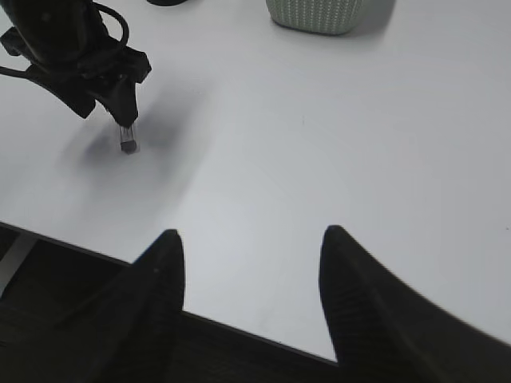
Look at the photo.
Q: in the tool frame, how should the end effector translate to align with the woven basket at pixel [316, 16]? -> 8.8 centimeters to the right; 5.2 centimeters up
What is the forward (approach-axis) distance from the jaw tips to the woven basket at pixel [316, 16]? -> 43.5 centimeters
